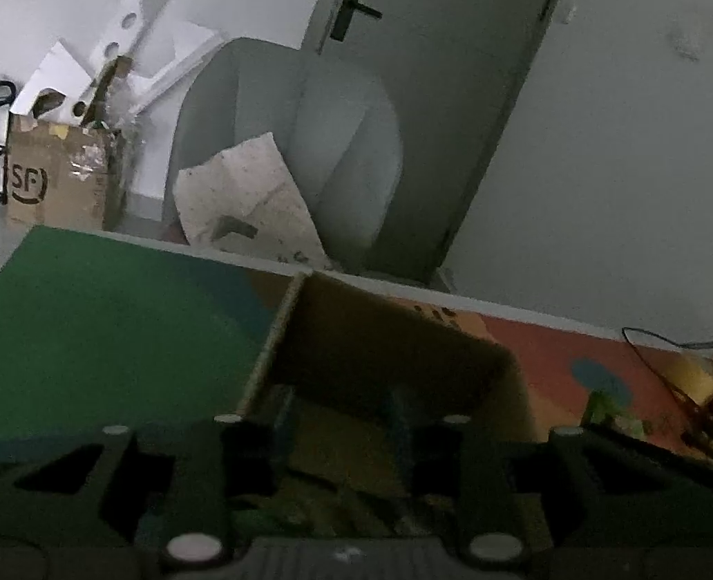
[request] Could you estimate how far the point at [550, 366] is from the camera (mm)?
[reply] It's 549 mm away.
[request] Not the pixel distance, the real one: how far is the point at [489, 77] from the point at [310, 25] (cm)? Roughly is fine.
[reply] approx 73 cm
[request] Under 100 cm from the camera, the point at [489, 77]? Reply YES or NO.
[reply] NO
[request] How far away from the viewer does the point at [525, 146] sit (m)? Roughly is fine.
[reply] Somewhere near 1.82 m.
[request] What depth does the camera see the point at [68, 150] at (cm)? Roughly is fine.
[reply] It's 143 cm away.
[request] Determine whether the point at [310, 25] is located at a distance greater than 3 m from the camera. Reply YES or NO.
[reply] NO
